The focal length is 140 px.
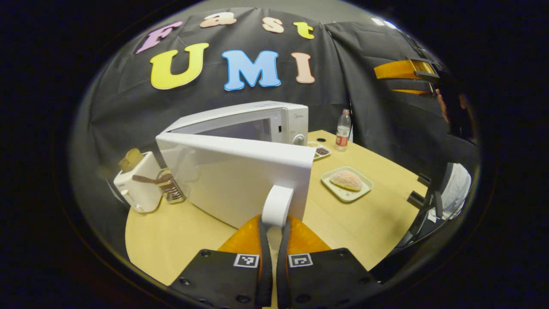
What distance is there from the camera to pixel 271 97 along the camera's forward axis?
76.1cm

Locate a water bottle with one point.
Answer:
(343, 130)

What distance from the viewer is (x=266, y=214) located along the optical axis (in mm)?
113

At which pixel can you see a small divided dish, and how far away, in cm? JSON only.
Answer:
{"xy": [319, 151], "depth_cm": 61.9}

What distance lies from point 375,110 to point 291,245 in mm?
1082

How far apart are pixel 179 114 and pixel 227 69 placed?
1.222ft

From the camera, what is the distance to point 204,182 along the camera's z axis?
0.673 feet

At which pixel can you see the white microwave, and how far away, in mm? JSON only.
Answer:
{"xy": [283, 118], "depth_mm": 392}

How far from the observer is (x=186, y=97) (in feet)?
1.737

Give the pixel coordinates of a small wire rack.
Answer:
[171, 189]

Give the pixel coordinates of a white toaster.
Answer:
[136,185]

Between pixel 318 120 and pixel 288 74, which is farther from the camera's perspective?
pixel 318 120

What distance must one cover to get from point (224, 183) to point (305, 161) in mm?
117

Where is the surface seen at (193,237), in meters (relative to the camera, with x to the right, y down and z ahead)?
(-0.218, 0.246, 0.257)

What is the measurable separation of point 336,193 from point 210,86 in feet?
2.572

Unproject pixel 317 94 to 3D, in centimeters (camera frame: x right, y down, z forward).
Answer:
(31.5, -52.2, 87.5)

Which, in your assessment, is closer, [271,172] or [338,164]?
[271,172]

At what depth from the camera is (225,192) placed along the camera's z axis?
188 millimetres

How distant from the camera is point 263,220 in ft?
0.374

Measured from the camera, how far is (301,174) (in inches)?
4.60

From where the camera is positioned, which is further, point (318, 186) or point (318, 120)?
point (318, 120)

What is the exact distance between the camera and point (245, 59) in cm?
58.2

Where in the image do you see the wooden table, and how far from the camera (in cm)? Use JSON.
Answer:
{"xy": [377, 223], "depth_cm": 25.7}
